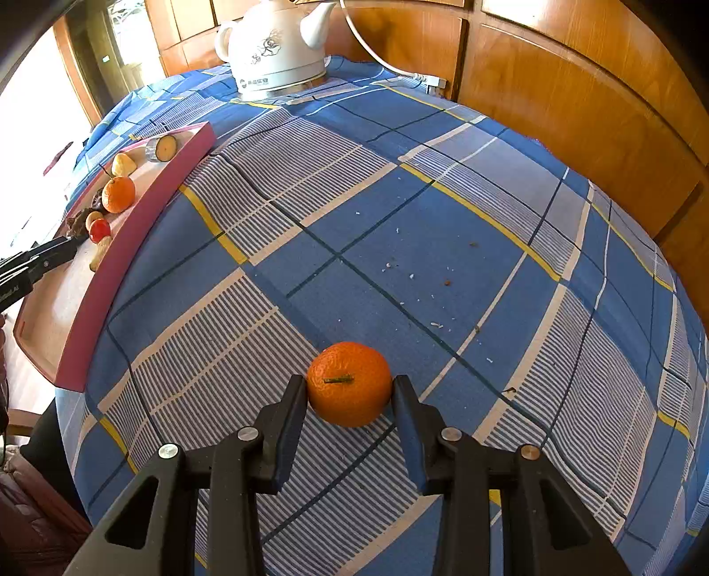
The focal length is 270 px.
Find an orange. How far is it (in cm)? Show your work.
Pixel: (350, 376)
Edge pixels: (307, 384), (391, 384)
Apparent size = 391 - 307 = 84 px
Physical size ≈ 3.6 cm
Depth = focal length × physical size / apparent size = 270 × 3.6 / 84 = 11.6 cm
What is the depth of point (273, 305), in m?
0.159
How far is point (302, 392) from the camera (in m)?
0.109
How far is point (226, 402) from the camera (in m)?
0.133
